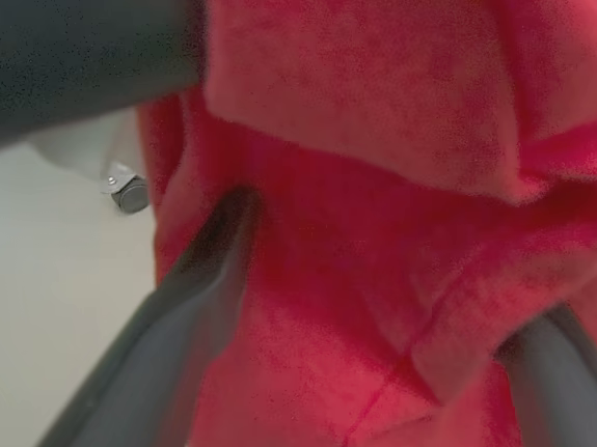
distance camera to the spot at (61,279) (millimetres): 821
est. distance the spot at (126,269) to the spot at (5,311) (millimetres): 173
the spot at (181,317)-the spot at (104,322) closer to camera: spot at (181,317)
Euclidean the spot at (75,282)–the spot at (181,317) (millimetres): 803
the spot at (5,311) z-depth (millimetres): 795
